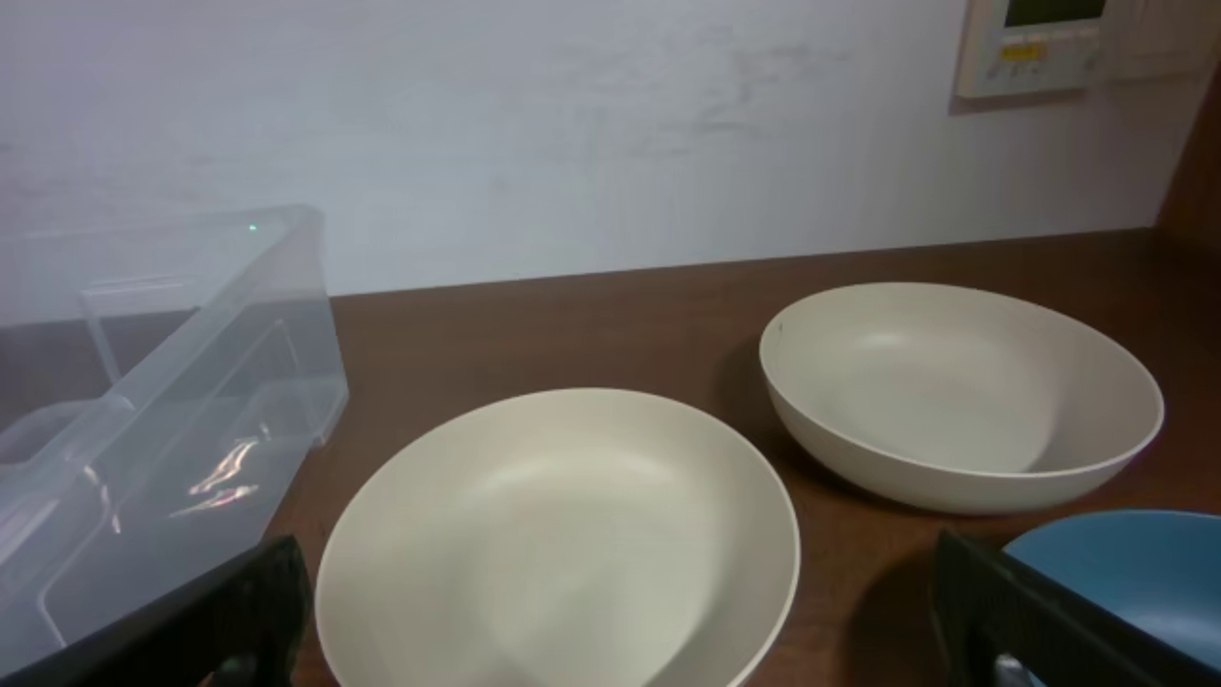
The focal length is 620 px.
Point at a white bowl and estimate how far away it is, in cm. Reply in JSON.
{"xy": [561, 550], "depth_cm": 31.1}
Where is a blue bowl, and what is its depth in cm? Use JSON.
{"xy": [1134, 560], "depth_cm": 24.4}
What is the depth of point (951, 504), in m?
0.290
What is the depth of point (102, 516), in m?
0.233
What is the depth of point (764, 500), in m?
0.278
